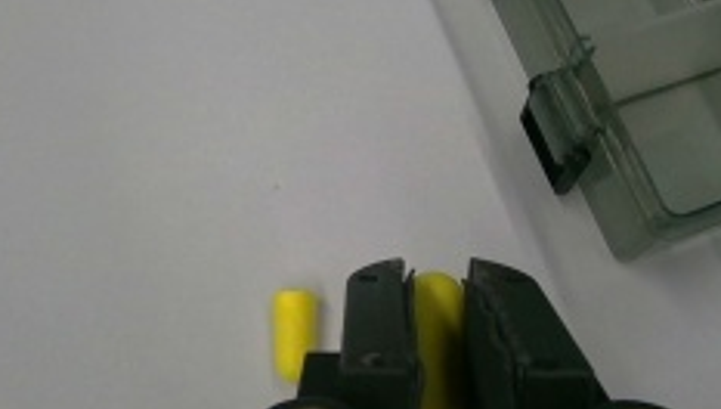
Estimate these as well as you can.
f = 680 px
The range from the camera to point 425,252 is 19.6 cm.
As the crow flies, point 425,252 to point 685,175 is 8.1 cm.
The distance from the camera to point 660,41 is 17.9 cm.
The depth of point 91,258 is 20.0 cm.
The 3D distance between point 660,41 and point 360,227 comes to 9.5 cm.
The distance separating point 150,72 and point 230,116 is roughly 3.1 cm.
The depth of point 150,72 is 22.1 cm.
